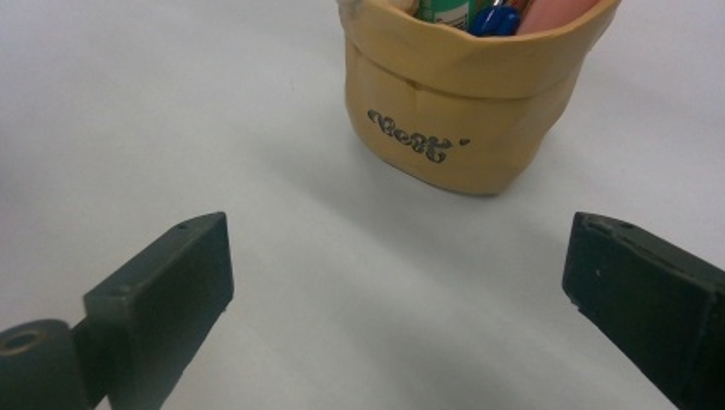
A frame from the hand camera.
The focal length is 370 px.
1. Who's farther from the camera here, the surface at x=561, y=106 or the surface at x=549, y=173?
the surface at x=549, y=173
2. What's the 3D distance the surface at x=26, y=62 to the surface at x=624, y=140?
34.3 cm
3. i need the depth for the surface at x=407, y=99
11.3 cm
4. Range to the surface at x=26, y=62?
24.0 cm
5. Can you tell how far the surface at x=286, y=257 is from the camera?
15.1 cm
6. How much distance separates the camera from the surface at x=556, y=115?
11.8 cm
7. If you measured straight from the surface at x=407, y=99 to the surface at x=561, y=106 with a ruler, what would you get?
4.9 cm
